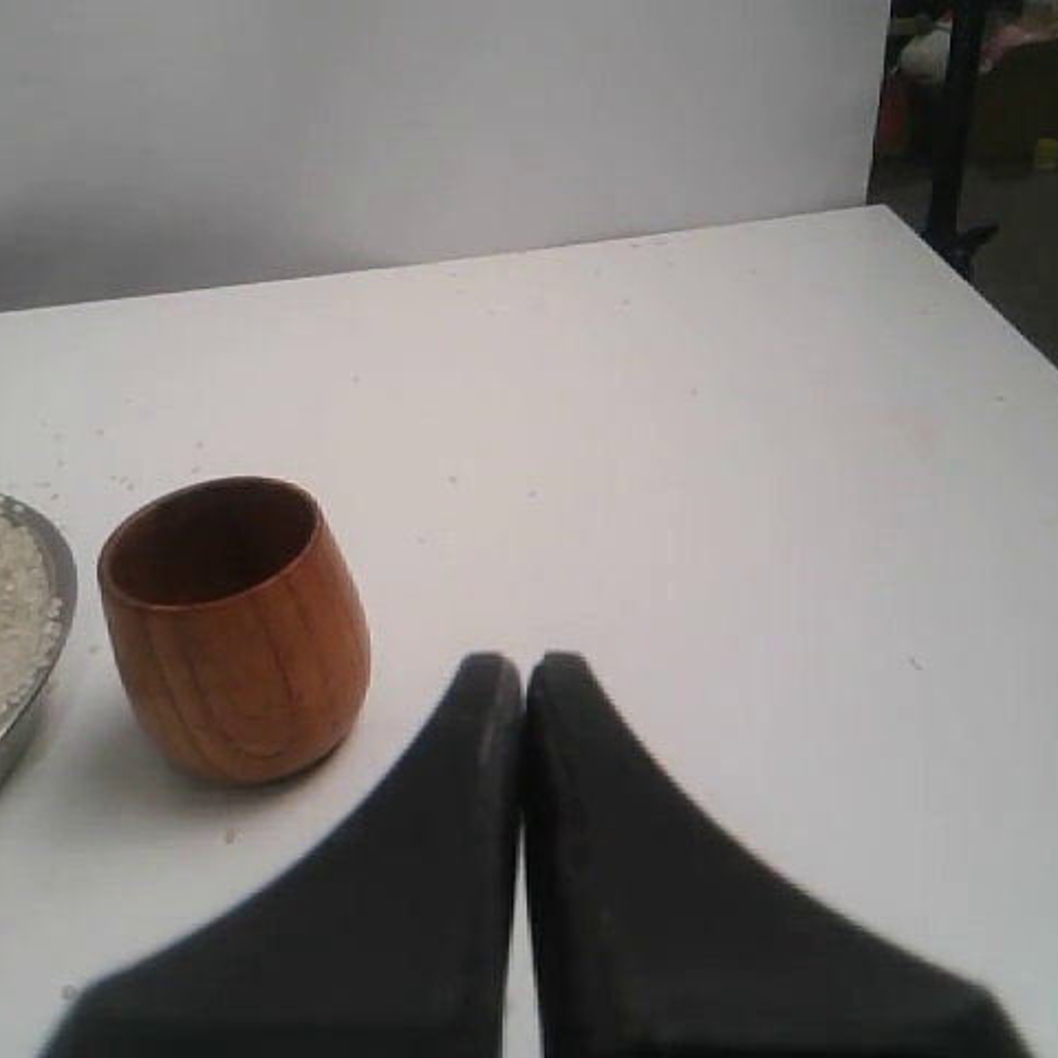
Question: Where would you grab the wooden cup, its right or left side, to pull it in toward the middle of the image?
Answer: right

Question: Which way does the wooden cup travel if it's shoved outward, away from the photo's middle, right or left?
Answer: left

